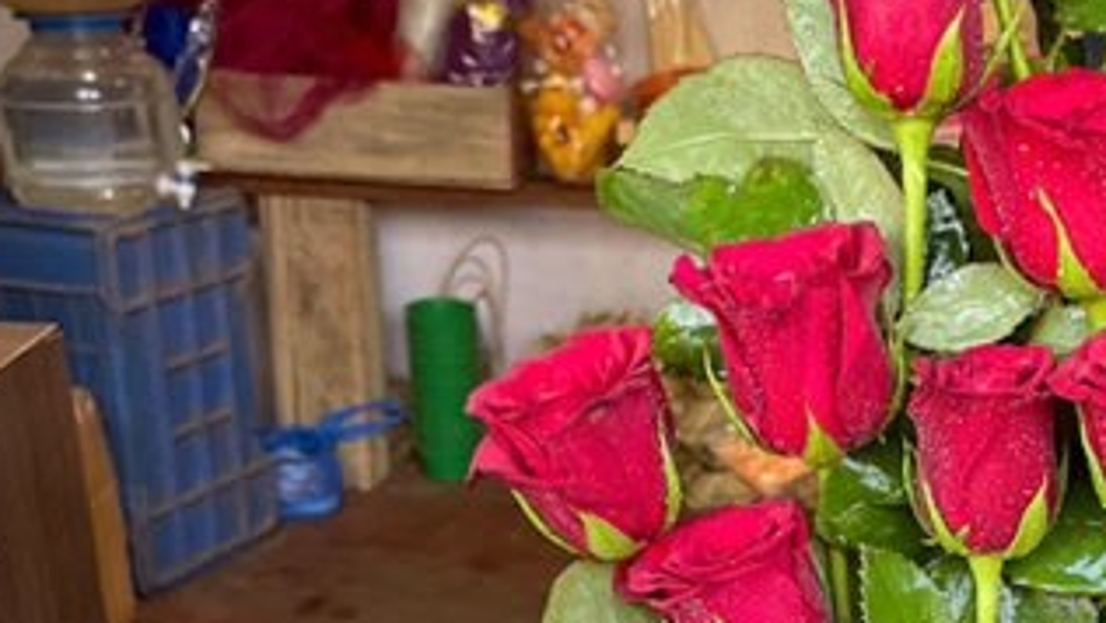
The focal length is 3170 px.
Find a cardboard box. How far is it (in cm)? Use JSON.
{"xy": [365, 134], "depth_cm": 350.3}
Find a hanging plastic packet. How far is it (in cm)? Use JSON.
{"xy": [572, 40], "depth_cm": 360.1}
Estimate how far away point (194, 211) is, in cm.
337.2
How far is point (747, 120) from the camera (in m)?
1.677
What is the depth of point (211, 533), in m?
3.440
